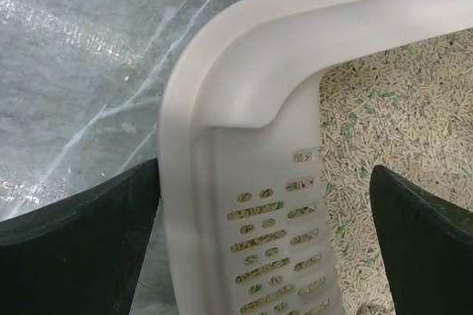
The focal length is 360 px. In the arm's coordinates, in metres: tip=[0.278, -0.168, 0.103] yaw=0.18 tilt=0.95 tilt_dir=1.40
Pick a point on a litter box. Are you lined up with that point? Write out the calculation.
Litter box: at (252, 263)
Where the gripper would land if lowered straight down: (266, 171)
Error right in the picture ≈ -0.009 m
Error up in the picture ≈ -0.036 m
Picture right, in the arm's axes = (cos(yaw), sin(yaw)) = (cos(0.18), sin(0.18)) = (0.984, 0.179)
Picture up, in the arm's axes = (-sin(yaw), cos(yaw)) = (-0.179, 0.984)
Move = error right × picture right + error up × picture up = -0.009 × (0.984, 0.179) + (-0.036) × (-0.179, 0.984) = (-0.002, -0.037) m
Target = tip + move = (0.278, -0.168) + (-0.002, -0.037) = (0.276, -0.205) m
Distance to move = √((-0.002)² + (-0.037)²) = 0.037 m
Lined up (within 0.02 m)? 0.037 ≥ 0.02, so no
